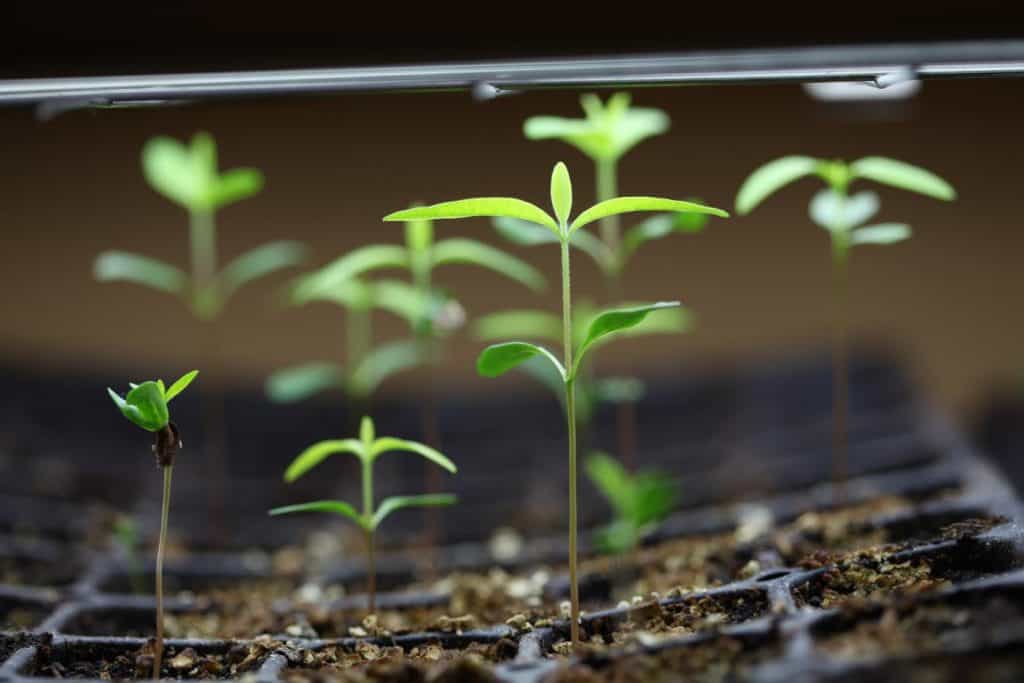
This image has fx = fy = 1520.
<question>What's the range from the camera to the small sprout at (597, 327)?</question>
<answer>203 mm</answer>
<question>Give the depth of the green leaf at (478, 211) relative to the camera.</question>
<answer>205 mm</answer>
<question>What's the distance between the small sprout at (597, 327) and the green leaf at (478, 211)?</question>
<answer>22 mm</answer>
